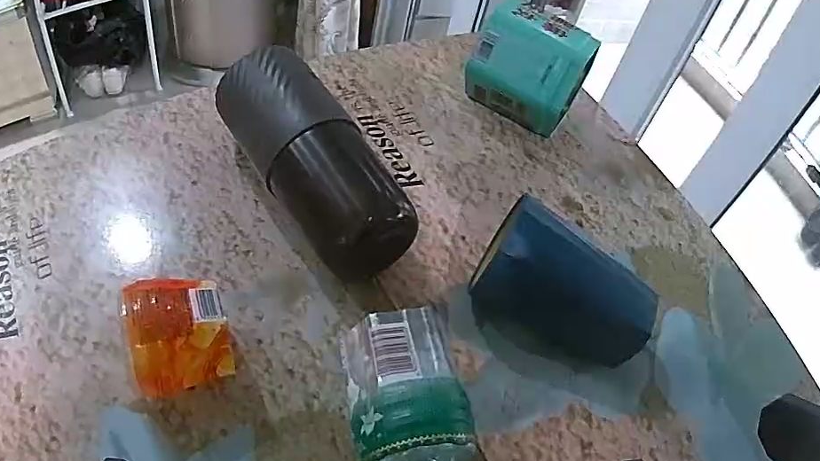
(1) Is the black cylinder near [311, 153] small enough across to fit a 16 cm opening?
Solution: yes
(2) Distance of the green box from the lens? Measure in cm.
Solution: 40.9 cm
